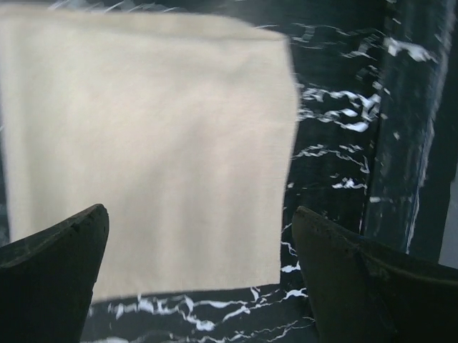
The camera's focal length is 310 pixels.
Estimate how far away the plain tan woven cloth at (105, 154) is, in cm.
28.6
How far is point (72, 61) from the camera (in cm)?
25.5
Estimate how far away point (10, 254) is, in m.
0.086
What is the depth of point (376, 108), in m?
0.334
